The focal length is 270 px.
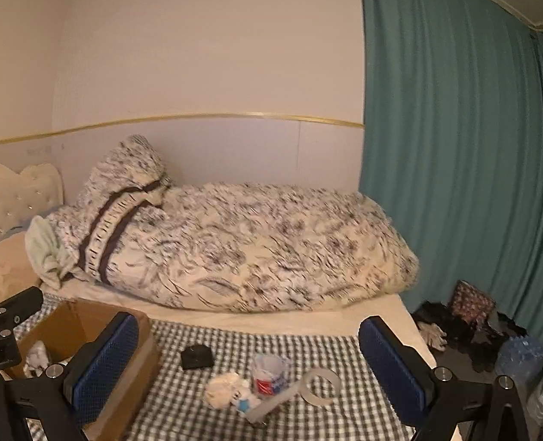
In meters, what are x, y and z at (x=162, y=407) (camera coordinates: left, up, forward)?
(0.203, -0.356, 0.381)

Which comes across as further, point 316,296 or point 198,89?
point 198,89

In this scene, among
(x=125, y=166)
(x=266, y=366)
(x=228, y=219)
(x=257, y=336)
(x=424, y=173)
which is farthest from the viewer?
(x=424, y=173)

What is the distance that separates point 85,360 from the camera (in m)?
0.062

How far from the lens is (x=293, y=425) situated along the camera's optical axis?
1.234 feet

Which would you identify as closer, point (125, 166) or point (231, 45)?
point (125, 166)

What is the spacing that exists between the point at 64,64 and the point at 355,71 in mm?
1955

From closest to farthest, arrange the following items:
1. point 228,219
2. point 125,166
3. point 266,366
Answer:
point 266,366, point 228,219, point 125,166

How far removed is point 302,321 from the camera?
0.683m

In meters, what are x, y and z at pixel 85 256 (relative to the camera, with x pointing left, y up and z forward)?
(0.564, -0.101, 0.659)

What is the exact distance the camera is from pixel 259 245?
796mm

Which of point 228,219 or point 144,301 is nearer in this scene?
point 144,301

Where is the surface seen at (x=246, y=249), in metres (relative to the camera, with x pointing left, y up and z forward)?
(0.073, -0.084, 0.767)

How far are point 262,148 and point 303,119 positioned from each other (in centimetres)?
25.8

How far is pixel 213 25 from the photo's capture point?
115.2 centimetres

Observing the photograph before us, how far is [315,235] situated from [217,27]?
1.233 meters

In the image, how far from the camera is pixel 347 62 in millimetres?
1154

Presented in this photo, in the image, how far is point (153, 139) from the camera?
1356 mm

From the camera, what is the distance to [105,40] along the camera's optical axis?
1189 millimetres

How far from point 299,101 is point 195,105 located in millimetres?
548

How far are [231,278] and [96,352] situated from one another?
64.2 cm

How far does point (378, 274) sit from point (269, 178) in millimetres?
799

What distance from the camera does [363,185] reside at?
1369 mm
